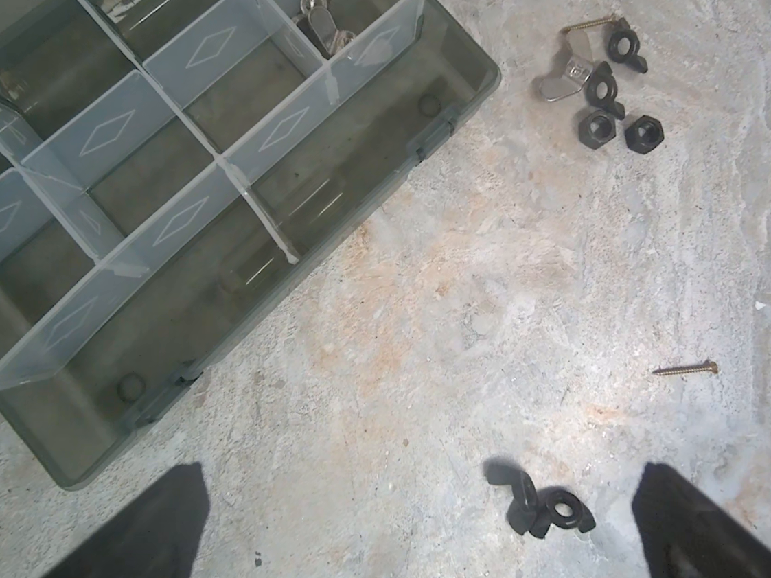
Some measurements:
Splitting the photo into two halves along a vertical line through the gripper, is the thin screw at x=589, y=23 found in the left or right part?
Answer:
Right.
In the camera image, which way does the gripper travel when it goes straight from the silver wing nut at x=321, y=27 over to the thin screw at x=589, y=23: left or right?
Answer:
Right.
